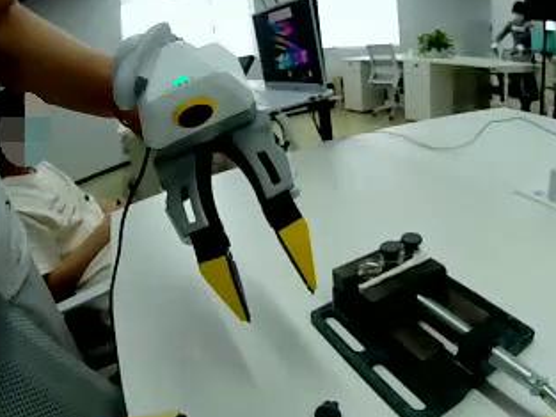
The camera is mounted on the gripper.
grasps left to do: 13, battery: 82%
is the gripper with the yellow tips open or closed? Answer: it's open, with a gap between the two yellow tips.
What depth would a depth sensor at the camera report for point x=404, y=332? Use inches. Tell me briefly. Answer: Estimated at 10.3 inches.
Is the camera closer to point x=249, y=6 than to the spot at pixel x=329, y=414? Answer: No.
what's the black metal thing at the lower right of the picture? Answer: a small bench vise or clamp
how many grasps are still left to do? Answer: there are 13 grasps left to do.
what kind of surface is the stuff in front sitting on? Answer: a white tabletop
